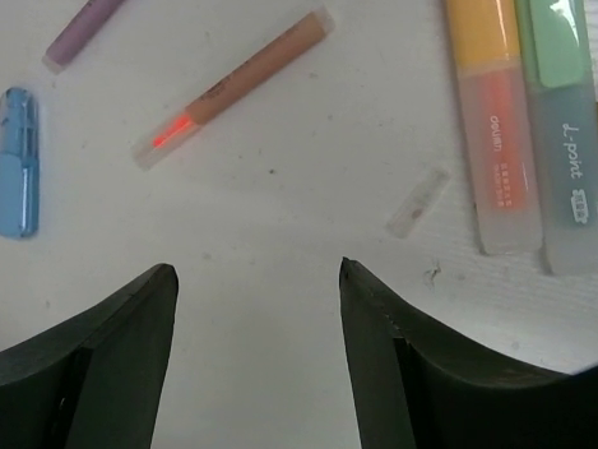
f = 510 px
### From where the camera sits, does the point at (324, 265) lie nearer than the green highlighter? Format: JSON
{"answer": false}

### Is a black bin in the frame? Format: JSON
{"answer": false}

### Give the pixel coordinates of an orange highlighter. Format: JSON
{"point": [490, 89]}

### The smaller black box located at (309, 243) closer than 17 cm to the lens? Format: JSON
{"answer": null}

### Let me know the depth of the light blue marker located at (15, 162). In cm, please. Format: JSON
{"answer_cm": 27.1}

